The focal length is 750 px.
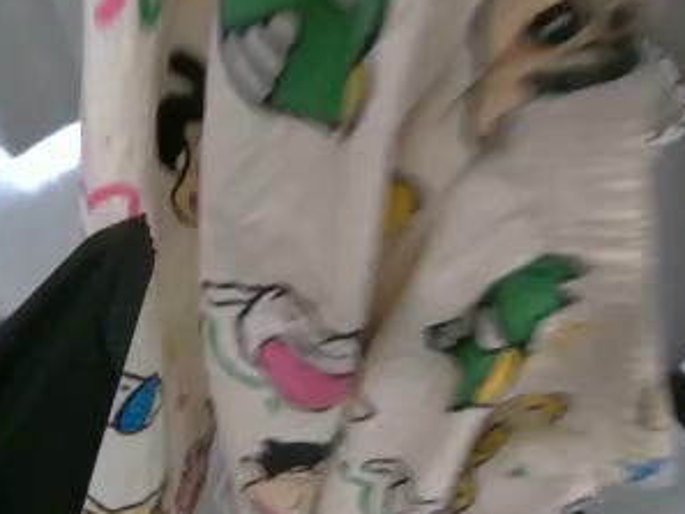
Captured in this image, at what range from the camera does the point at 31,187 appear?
1.170 meters

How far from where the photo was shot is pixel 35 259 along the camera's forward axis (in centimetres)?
110.3

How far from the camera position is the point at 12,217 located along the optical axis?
113.7 centimetres

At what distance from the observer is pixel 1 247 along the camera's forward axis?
1110 mm
